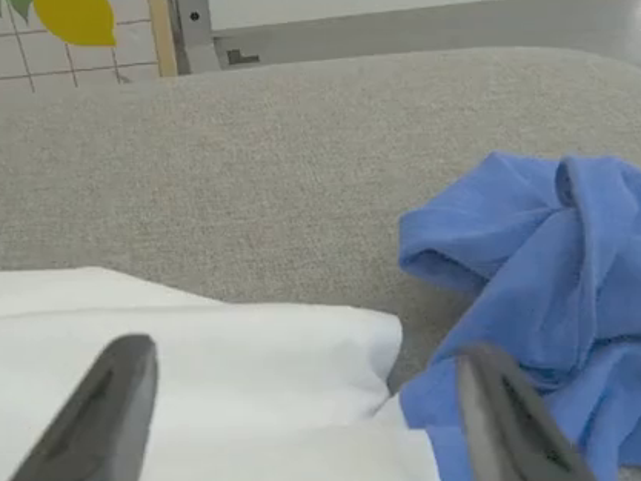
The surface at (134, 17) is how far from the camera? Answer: 83.9 cm
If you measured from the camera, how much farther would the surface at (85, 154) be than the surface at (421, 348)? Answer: 8.9 cm
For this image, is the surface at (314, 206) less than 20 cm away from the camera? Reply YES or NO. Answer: NO
